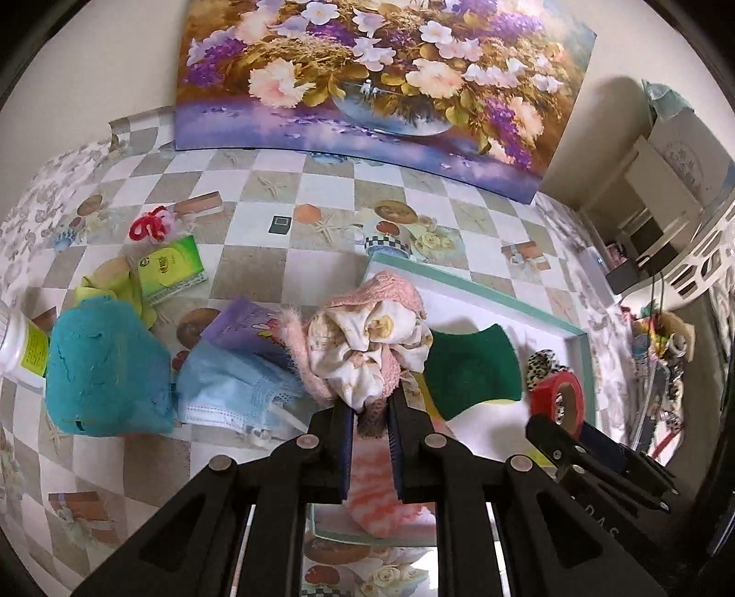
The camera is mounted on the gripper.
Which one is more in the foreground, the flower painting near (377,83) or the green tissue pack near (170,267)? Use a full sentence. Depth-wise, of the flower painting near (377,83) and the green tissue pack near (170,267), the nearer is the green tissue pack.
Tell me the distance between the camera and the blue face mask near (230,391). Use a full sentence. In this image, the depth of the blue face mask near (230,391) is roughly 17 cm.
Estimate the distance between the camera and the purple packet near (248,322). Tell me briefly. The depth of the purple packet near (248,322) is 19 cm.
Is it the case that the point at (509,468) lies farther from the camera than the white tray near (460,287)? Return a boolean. False
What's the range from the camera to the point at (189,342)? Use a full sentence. The distance between the lens and the point at (189,342) is 20 cm.
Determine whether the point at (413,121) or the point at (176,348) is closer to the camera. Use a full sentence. The point at (413,121) and the point at (176,348) differ in depth, and the closer of them is the point at (176,348).
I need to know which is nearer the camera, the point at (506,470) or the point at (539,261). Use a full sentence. Of the point at (506,470) and the point at (539,261), nearest the camera position is the point at (506,470).
